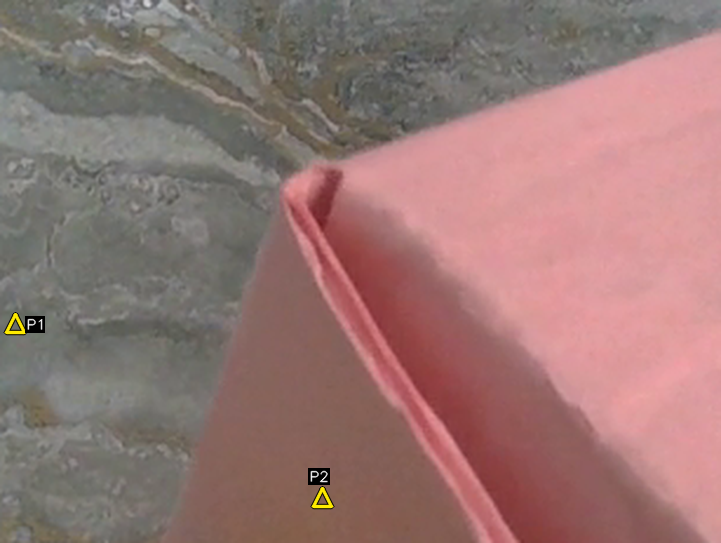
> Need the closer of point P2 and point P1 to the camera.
Point P2.
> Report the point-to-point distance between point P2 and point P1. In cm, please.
9.1 cm.
